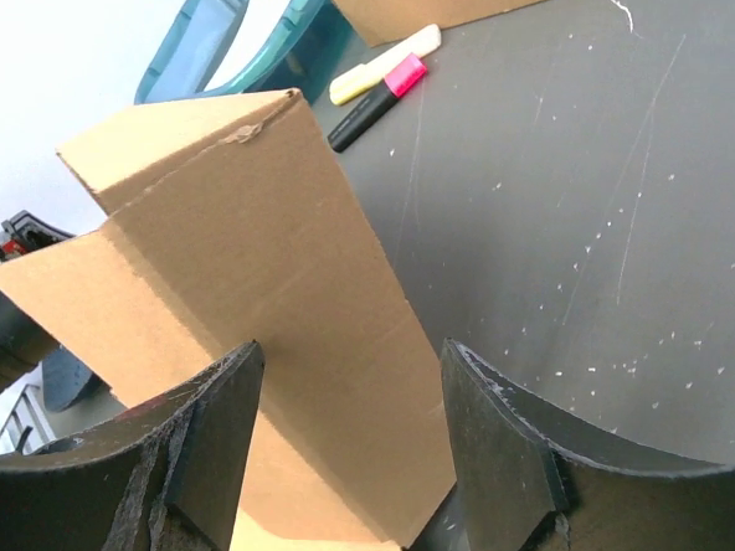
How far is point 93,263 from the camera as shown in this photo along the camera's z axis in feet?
0.467

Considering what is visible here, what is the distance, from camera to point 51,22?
2.221ft

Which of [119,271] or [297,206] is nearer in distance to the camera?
[119,271]

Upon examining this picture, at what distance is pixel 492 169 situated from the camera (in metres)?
0.323

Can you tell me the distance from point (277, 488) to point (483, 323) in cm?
14.4

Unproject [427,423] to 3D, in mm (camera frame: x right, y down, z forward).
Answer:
(27, 66, 214)

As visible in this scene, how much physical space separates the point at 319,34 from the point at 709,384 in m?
0.446

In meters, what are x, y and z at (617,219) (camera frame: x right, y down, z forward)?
(0.131, -0.029, 0.255)

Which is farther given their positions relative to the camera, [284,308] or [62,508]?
[284,308]

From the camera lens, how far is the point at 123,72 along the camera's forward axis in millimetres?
746

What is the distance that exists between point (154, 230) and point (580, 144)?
24.9 centimetres

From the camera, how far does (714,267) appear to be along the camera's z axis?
21.7 cm

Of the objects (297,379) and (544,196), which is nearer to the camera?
(297,379)

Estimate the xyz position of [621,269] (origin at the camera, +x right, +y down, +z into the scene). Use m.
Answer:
(0.127, -0.003, 0.243)

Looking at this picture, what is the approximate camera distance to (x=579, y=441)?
7.8 centimetres

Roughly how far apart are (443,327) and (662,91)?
7.02 inches

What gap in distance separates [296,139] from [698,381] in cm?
19.1

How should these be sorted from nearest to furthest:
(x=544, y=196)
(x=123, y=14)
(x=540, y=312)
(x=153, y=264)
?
(x=153, y=264)
(x=540, y=312)
(x=544, y=196)
(x=123, y=14)

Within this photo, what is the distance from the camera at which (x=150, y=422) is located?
0.278ft

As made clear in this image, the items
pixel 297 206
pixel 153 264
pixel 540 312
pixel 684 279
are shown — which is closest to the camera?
pixel 153 264

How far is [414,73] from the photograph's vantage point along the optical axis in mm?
404

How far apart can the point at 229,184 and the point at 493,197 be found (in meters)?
0.210

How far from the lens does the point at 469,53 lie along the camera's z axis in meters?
0.385
